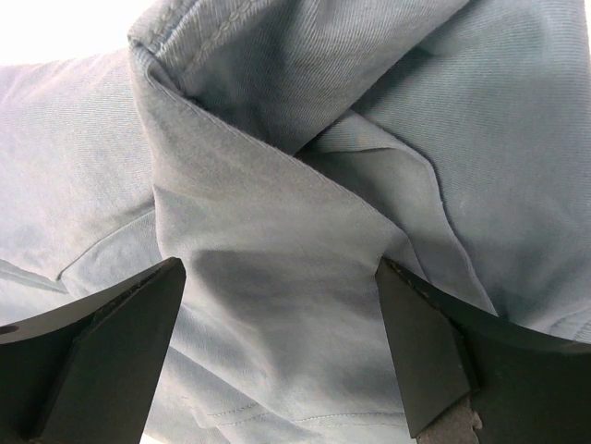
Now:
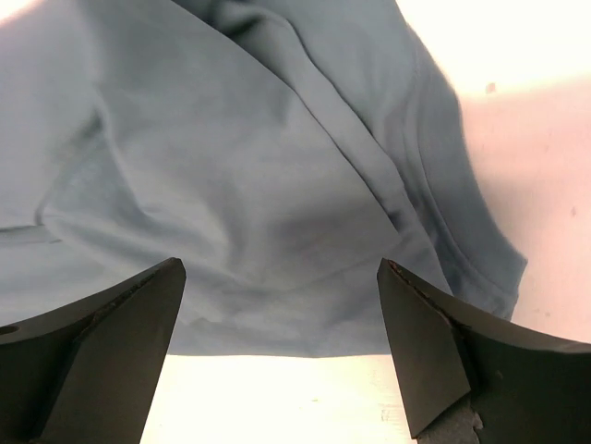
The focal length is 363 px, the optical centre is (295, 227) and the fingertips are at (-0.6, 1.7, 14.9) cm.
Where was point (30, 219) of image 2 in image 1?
[51, 276]
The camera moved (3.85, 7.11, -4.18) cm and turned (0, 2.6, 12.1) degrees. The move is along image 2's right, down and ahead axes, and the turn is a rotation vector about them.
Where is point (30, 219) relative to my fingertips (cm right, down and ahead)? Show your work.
In image 1: (51, 276)
Lens distortion: small
With the camera's turn undone = (51, 276) rotated by (0, -2.6, -12.1) degrees = (43, 331)
Parallax in y = 331 - 219 = 112 px
Pixels from centre = 331 - 227 = 104 px
Depth = (focal length * move down - pixels from centre * move ahead) / parallax = (363 * 7.11 - 104 * (-4.18)) / 112 = (2580.93 - (-434.72)) / 112 = 3015.65 / 112 = 26.9 cm
Right of the camera ≈ -19.9 cm
Down from the camera ≈ -0.6 cm
Offset = (right, down, depth) - fingertips = (-19.9, -0.6, 26.9) - (-0.6, 1.7, 14.9) = (-19.3, -2.3, 12.0) cm
If I closed now, would that point be between the fingertips? no
